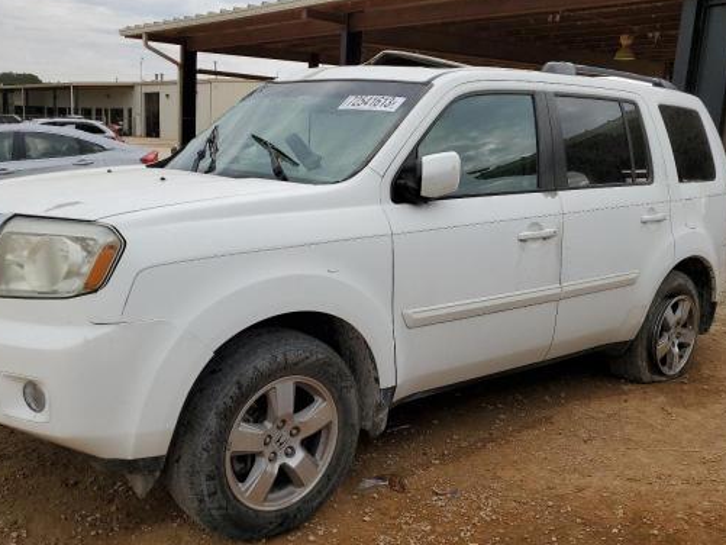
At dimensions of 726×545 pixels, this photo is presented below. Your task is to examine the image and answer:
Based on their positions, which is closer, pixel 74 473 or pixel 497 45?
pixel 74 473

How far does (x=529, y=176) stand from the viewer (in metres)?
3.97

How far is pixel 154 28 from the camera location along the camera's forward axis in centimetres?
1586

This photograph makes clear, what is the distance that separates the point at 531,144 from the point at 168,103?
53109 mm

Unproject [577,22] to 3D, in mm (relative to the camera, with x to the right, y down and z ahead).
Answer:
(3413, -3983, 12791)

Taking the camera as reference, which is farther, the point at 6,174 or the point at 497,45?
the point at 497,45

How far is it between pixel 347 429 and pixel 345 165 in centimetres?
111

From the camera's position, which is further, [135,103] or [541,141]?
[135,103]

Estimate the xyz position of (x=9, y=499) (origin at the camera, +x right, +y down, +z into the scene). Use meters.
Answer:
(-1.48, 0.95, 3.21)

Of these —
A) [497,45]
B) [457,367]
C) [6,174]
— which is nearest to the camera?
[457,367]

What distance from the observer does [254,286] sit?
281 centimetres

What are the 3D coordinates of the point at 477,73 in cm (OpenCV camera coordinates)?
(55, -95, 381)

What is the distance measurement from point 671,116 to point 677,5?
708 cm

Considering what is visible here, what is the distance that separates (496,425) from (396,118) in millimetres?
1825

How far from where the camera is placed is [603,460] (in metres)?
3.96

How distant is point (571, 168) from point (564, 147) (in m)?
0.12

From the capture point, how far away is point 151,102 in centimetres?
5599

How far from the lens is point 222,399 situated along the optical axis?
2755mm

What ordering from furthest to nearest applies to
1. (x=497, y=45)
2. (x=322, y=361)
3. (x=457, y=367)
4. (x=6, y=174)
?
1. (x=497, y=45)
2. (x=6, y=174)
3. (x=457, y=367)
4. (x=322, y=361)

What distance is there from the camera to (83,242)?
2571 mm

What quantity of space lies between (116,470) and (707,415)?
3542 mm

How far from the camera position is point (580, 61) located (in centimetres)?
1700

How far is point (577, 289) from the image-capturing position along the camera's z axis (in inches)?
164
